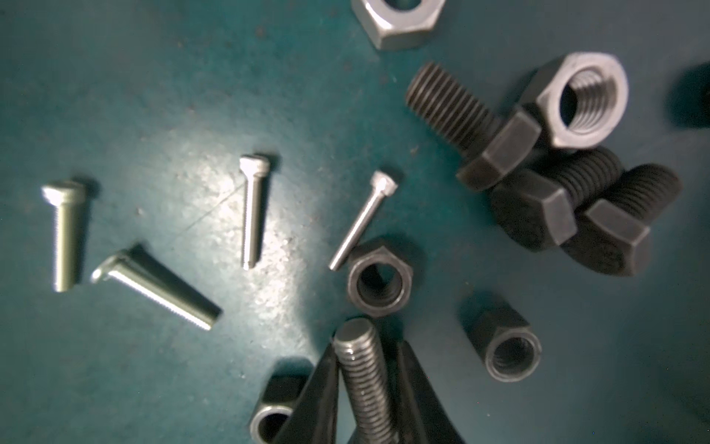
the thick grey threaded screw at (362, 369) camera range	77 mm
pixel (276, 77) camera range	76 mm
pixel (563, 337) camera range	101 mm
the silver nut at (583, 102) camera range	77 mm
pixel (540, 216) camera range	68 mm
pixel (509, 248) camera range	92 mm
